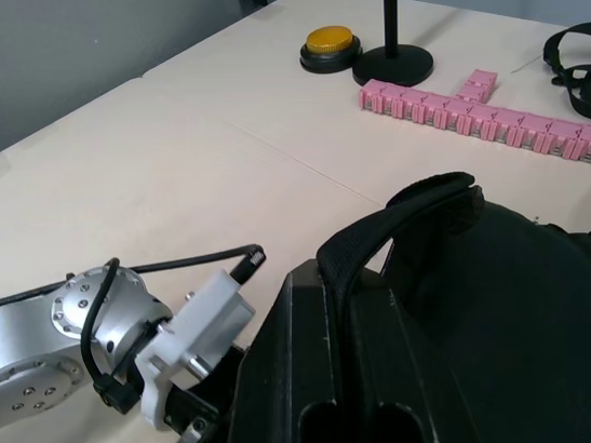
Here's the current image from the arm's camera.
From where this photo was taken, how far away is the spot at (251, 195)? -> 42.1 centimetres.
Give the depth of the spot at (14, 371) relative to the camera. -> 22.4 centimetres.
Find the distance between the spot at (388, 233) and the camera. -> 8.6 centimetres.
I'd like to know the distance between the spot at (338, 39) and the spot at (251, 195). -> 27.6 centimetres.
